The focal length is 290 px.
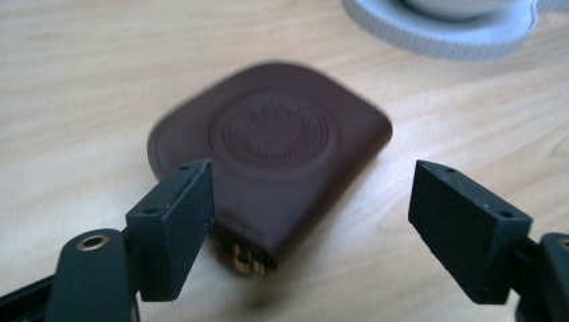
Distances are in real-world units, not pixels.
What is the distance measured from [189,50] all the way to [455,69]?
0.668ft

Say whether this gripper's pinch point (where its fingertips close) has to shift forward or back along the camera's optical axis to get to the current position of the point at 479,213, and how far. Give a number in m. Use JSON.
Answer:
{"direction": "back", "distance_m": 0.044}

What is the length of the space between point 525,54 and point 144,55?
11.98 inches

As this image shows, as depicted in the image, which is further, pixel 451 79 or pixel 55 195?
pixel 451 79

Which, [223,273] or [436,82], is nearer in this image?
[223,273]

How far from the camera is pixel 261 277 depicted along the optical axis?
12.6 cm

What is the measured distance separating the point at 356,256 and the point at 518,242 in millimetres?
76

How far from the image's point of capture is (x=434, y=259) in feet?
0.442

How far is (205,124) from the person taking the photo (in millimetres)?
132

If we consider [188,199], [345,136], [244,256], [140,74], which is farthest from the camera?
[140,74]

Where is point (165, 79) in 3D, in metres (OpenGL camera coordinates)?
(-0.081, 0.055, -0.197)

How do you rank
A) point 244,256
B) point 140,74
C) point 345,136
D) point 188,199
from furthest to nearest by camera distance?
point 140,74
point 345,136
point 244,256
point 188,199

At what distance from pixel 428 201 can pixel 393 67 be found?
0.160m

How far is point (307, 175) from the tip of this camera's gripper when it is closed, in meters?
0.008

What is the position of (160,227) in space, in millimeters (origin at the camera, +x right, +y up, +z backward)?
(-27, -15, -64)

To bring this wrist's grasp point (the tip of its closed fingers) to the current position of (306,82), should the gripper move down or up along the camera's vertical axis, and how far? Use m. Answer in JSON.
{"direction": "up", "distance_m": 0.050}

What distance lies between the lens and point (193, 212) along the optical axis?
0.079m

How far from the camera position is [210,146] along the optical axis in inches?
4.94

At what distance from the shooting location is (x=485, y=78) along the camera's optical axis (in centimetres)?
21.8

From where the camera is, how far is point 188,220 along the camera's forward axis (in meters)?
0.076

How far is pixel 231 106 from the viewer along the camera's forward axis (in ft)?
0.461

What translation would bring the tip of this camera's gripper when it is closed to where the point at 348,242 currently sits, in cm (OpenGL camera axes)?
(2.0, -3.1, -2.4)

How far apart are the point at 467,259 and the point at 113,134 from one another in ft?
0.582

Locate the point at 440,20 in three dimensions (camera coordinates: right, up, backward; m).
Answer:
(0.128, 0.115, -0.236)

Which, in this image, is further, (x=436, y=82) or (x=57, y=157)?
(x=436, y=82)

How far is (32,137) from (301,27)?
7.97 inches

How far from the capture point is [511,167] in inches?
6.66
